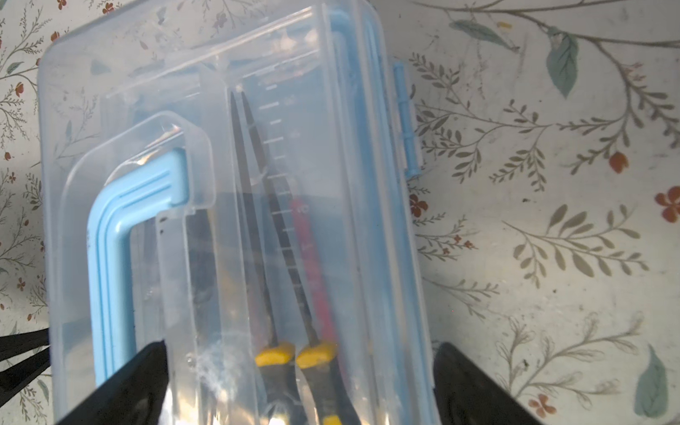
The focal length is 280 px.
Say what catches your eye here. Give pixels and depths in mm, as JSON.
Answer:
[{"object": "blue arched handle", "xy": [108, 257], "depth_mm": 96}]

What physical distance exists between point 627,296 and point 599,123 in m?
0.090

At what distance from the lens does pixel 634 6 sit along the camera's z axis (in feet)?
0.577

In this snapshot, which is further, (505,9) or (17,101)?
(17,101)

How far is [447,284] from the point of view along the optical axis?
0.639 ft

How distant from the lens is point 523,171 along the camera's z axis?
18.7 cm

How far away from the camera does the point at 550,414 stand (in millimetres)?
186

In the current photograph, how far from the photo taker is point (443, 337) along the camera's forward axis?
19.5 centimetres

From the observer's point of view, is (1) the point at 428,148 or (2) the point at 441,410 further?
(1) the point at 428,148

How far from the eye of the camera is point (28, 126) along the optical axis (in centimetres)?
27.1

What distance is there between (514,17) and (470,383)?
0.655 ft

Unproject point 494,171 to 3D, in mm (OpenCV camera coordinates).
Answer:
(93, -25, 189)

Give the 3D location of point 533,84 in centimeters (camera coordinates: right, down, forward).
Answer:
(11.4, -7.3, 18.5)

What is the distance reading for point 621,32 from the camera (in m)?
0.177

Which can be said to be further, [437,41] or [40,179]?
[40,179]

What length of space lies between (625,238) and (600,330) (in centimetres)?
4.9

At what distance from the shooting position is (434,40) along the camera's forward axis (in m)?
0.194

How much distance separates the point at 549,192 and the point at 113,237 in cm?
22.4
